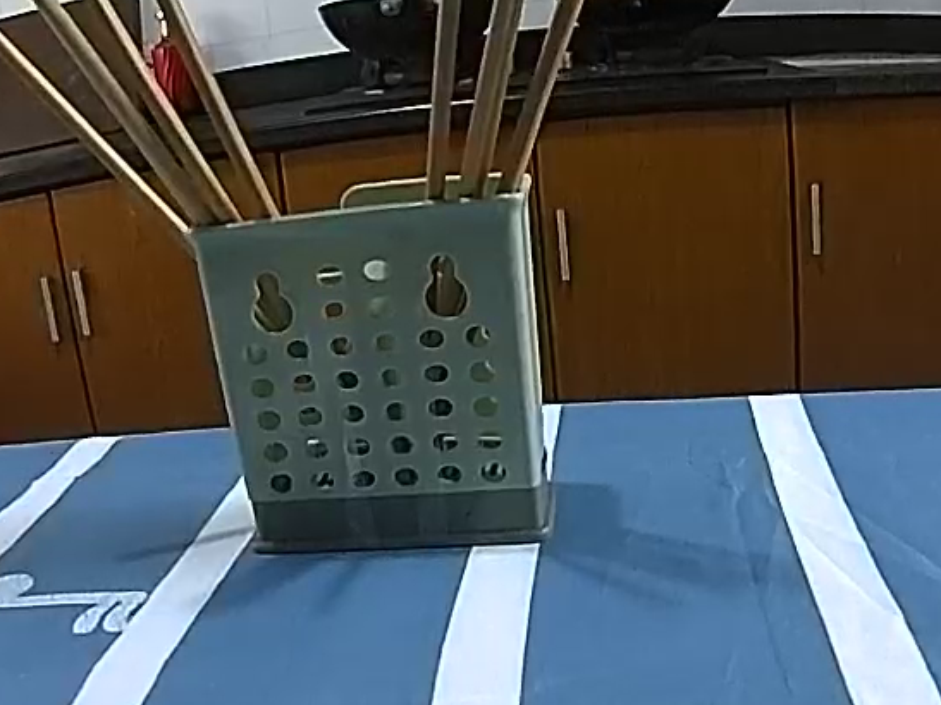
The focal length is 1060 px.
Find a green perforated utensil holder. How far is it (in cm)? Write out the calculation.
Pixel: (379, 327)
Edges: (223, 381), (540, 353)
Apparent size = √((540 − 223)² + (381 − 353)²) = 318 px
Actual size ≈ 13.0 cm
Distance = focal length × actual size / apparent size = 1060 × 13.0 / 318 = 43.3 cm
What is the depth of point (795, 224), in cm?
153.4
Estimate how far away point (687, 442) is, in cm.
52.8
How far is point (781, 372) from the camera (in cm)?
162.3
